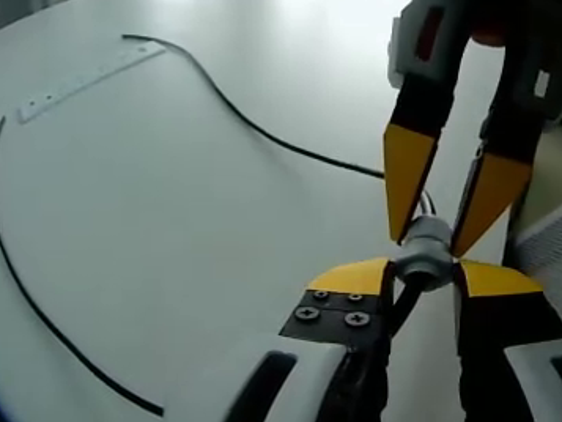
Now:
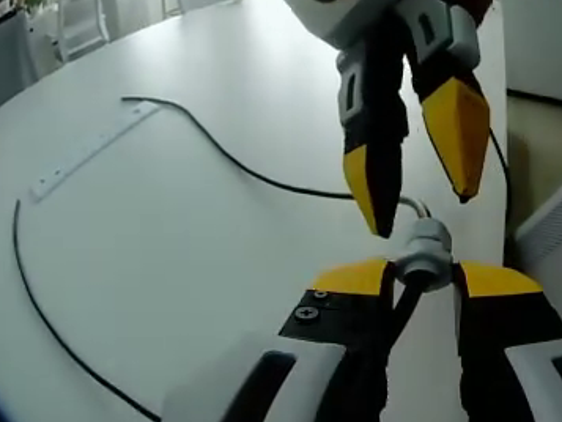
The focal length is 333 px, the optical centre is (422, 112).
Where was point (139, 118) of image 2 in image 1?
[143, 57]
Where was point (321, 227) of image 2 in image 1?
[316, 198]
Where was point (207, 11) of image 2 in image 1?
out of view
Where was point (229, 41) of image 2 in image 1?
out of view
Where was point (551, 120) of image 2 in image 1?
[552, 137]
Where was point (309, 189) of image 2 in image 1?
[309, 157]
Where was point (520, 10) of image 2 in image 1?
hidden
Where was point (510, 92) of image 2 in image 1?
hidden
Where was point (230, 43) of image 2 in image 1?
[249, 0]
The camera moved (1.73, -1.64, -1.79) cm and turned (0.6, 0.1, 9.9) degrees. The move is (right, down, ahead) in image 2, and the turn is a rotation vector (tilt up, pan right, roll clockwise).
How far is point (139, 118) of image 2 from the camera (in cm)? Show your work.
Same point in image 1: (143, 57)
Lens distortion: too large to triangulate
Depth by eye ≈ 40.9 cm
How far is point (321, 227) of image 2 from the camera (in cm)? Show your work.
Same point in image 1: (316, 198)
Lens distortion: too large to triangulate
Depth by eye ≈ 30.9 cm
